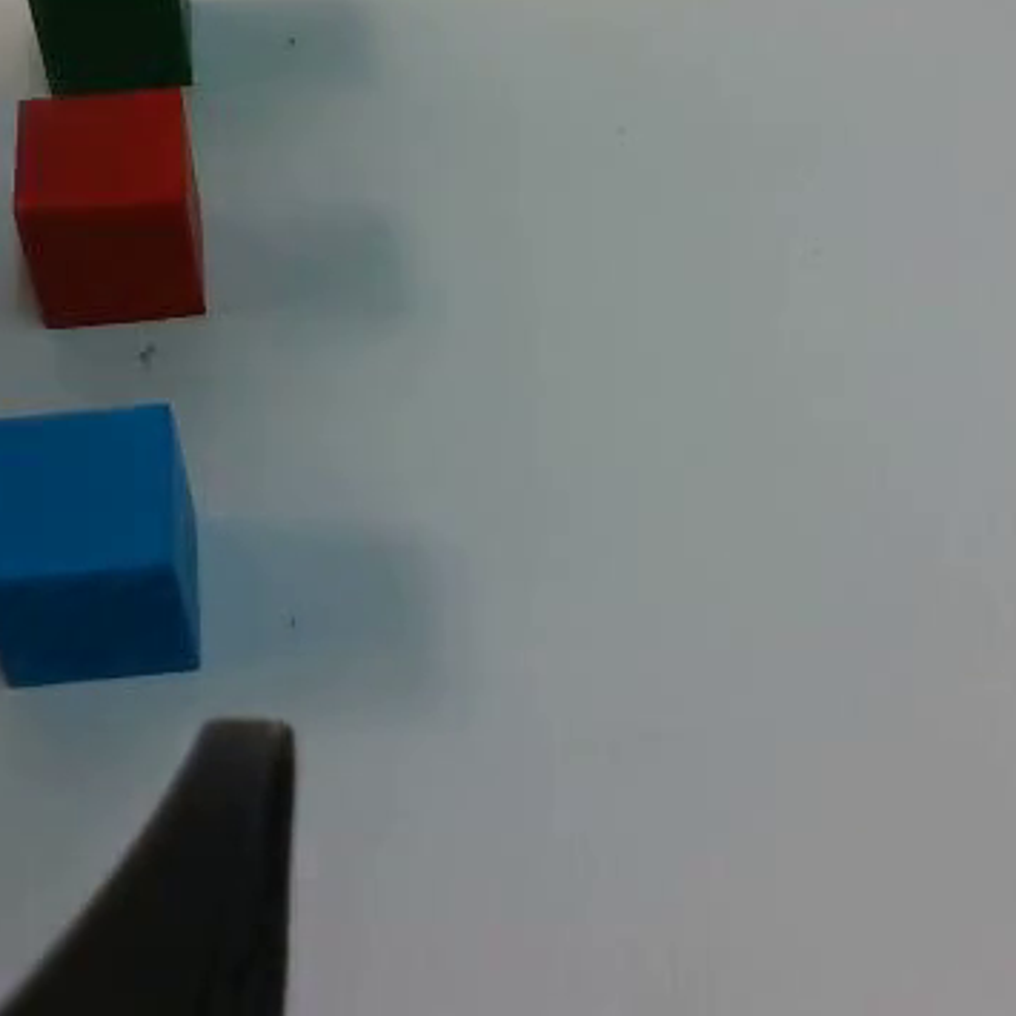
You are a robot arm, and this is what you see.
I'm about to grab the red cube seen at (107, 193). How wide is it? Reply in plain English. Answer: That'd be about 2.0 inches.
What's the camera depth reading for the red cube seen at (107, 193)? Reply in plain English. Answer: Roughly 19.4 inches.
